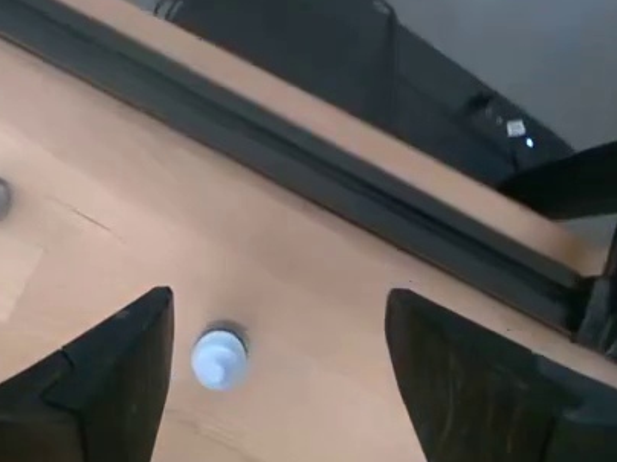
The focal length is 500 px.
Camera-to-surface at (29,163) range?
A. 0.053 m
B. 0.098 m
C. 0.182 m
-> C. 0.182 m
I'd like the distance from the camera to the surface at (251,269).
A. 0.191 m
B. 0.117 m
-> A. 0.191 m
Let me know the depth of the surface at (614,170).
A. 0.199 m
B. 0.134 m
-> A. 0.199 m
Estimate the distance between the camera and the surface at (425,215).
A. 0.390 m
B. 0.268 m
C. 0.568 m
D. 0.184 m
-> D. 0.184 m
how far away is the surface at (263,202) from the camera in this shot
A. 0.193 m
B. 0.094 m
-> A. 0.193 m
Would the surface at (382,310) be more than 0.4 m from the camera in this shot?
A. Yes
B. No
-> B. No
